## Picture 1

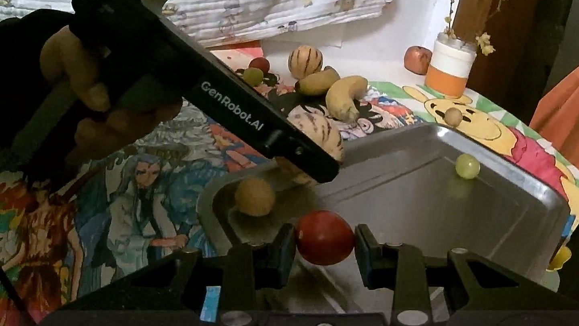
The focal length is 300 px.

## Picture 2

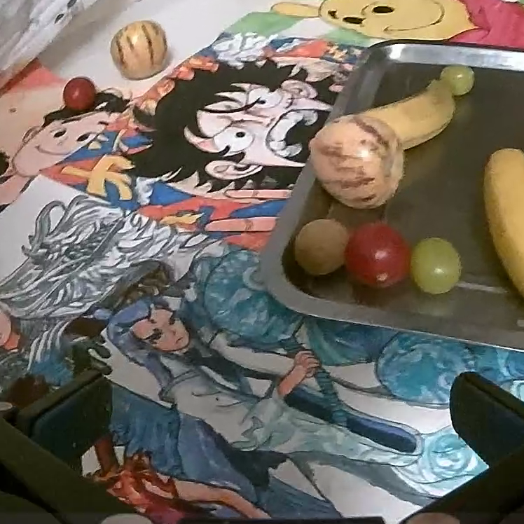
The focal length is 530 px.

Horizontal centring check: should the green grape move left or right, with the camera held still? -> left
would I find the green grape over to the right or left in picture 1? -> right
